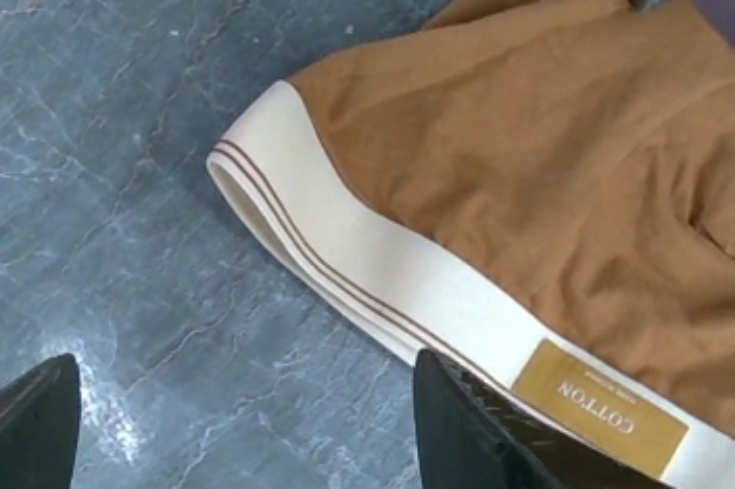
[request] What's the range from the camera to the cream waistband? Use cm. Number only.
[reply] 28.4
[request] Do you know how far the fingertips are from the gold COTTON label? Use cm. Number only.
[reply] 18.9
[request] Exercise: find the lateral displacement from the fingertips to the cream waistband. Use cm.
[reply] right by 5.6
